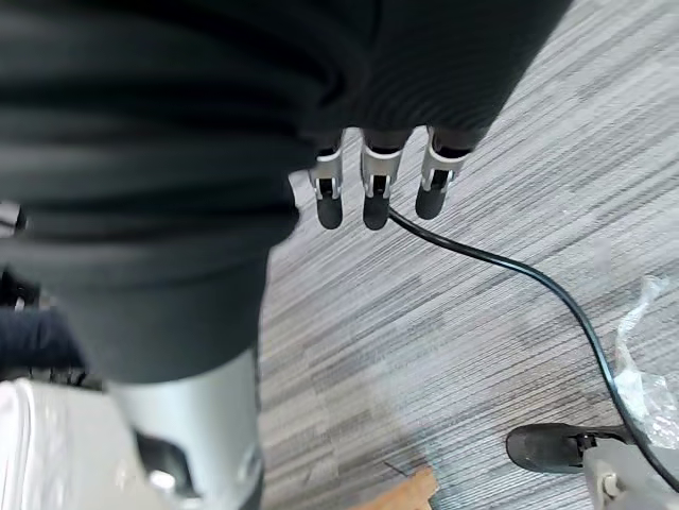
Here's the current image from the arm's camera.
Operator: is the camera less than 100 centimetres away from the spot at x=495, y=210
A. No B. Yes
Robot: B
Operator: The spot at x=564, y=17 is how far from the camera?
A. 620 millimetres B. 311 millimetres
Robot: A
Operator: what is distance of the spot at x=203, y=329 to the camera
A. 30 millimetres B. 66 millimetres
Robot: B
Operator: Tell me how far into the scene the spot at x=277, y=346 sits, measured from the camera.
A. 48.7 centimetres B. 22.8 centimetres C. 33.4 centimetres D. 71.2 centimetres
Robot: D
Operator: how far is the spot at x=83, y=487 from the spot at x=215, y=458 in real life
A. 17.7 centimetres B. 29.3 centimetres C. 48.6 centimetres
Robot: C
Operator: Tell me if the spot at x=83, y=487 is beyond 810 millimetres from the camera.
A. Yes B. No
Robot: B
